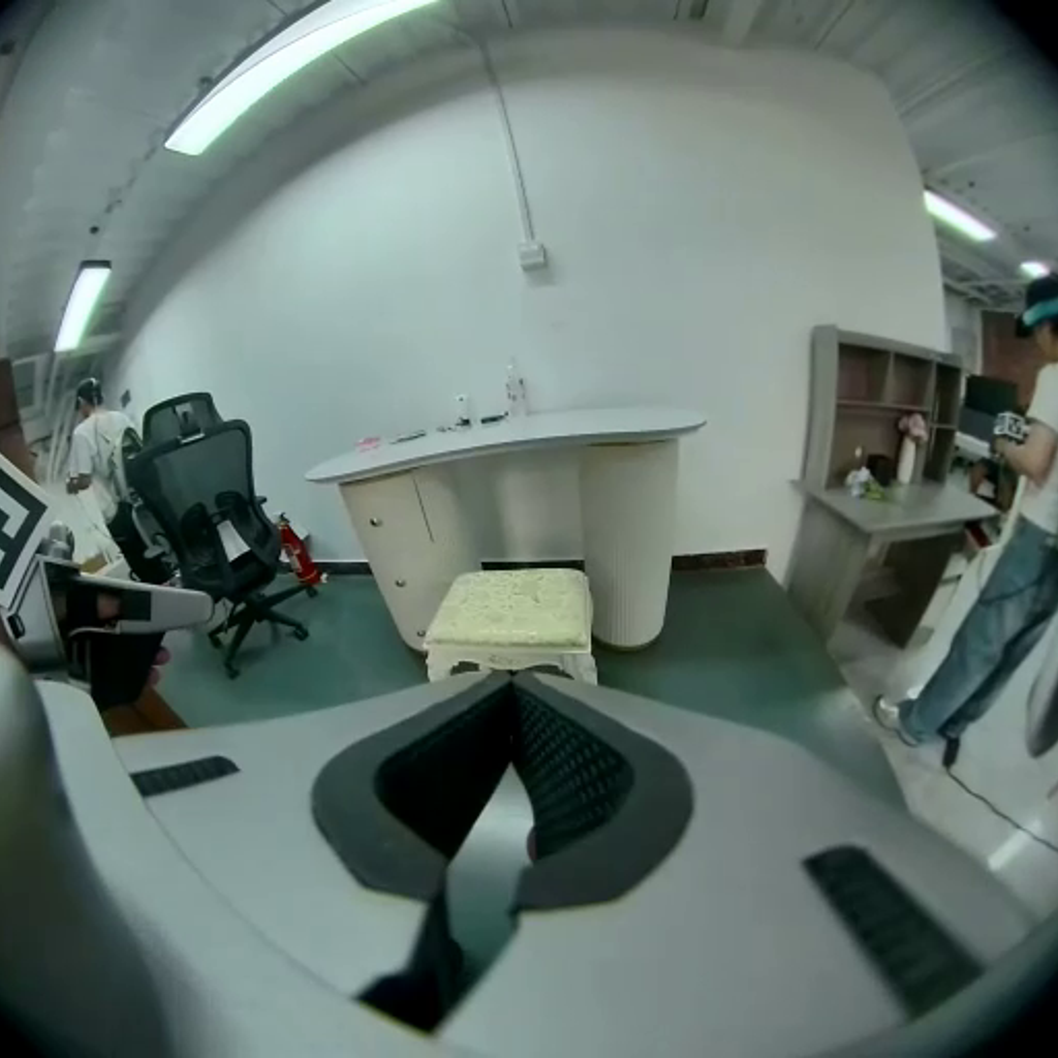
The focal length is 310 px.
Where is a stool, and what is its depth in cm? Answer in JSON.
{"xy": [511, 608], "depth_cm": 65.1}
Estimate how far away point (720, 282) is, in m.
0.793
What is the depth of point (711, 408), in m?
0.984
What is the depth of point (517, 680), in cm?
9.9
